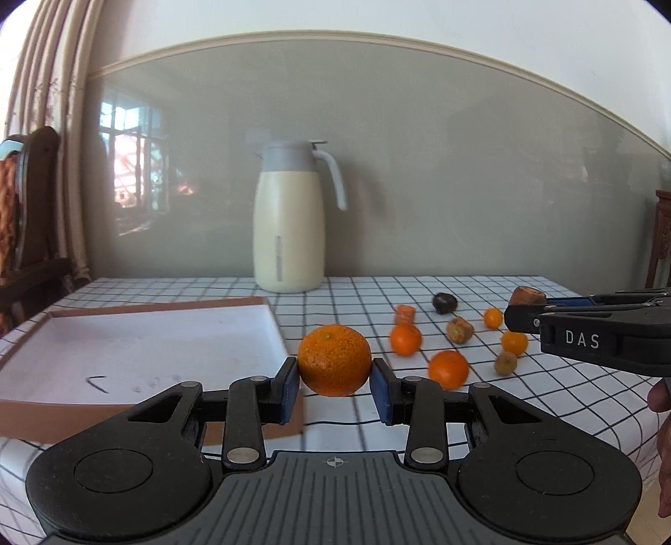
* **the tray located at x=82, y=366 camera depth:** 27.7 cm
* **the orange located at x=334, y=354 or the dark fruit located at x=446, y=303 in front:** the orange
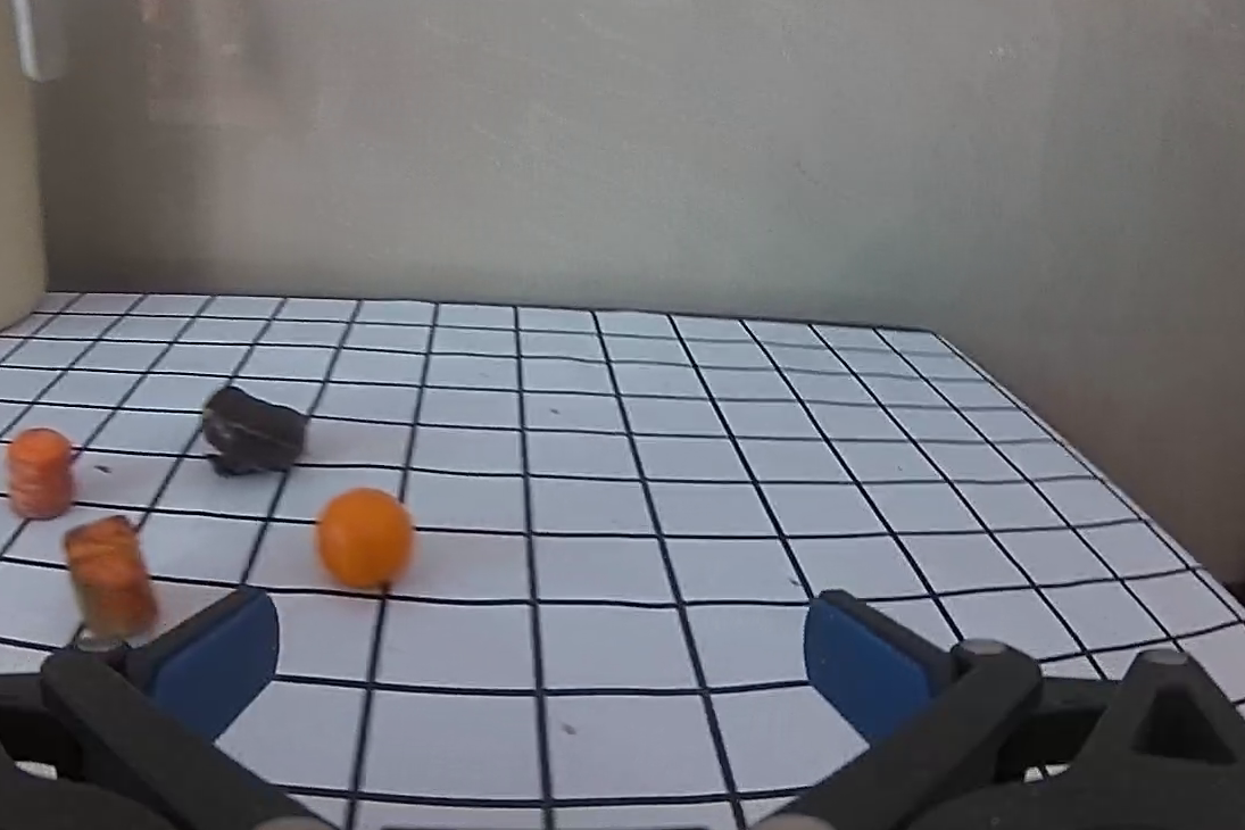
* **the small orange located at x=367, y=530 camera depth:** 25.5 cm
